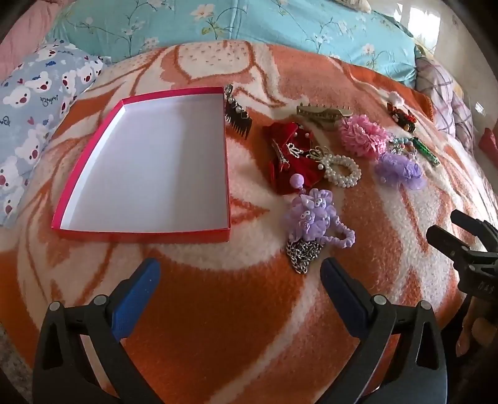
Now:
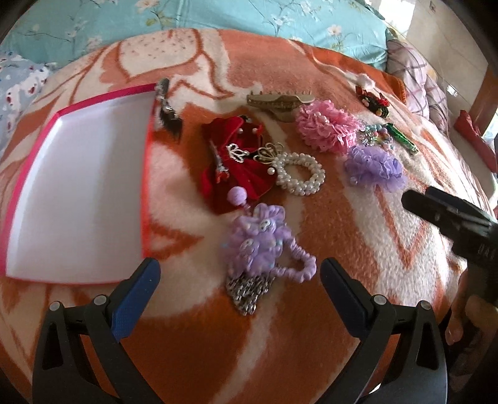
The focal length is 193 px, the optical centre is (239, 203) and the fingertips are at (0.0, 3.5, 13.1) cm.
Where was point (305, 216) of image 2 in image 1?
[346, 202]
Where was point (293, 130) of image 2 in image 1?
[335, 138]
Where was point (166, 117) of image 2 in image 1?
[235, 116]
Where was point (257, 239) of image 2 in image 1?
[313, 211]
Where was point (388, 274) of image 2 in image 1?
[409, 253]
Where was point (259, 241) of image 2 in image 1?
[314, 213]
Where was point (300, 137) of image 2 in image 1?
[341, 144]
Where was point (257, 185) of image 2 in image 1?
[310, 176]
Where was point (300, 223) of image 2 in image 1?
[342, 207]
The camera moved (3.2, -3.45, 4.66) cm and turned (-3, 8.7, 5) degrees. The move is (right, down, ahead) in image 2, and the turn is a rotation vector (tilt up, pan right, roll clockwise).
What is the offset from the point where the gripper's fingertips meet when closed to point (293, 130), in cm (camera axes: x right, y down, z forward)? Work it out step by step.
Match in image 1: (335, 138)
Lens distortion: too large to triangulate
Estimated depth: about 25.1 cm
Right of the camera: about 7.6 cm
Down from the camera: about -10.3 cm
Offset = (right, down, depth) - fingertips = (7.6, -10.3, 25.1) - (0.0, 3.5, 13.1) = (7.6, -13.8, 12.0) cm
Would closing now pinch that exact spot? no
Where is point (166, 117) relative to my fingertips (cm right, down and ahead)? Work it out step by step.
Match in image 1: (235, 116)
Lens distortion: too large to triangulate
Estimated depth: about 19.4 cm
Right of the camera: about -8.5 cm
Down from the camera: about -9.9 cm
Offset = (right, down, depth) - fingertips = (-8.5, -9.9, 19.4) - (0.0, 3.5, 13.1) = (-8.5, -13.4, 6.3) cm
Would closing now pinch that exact spot? no
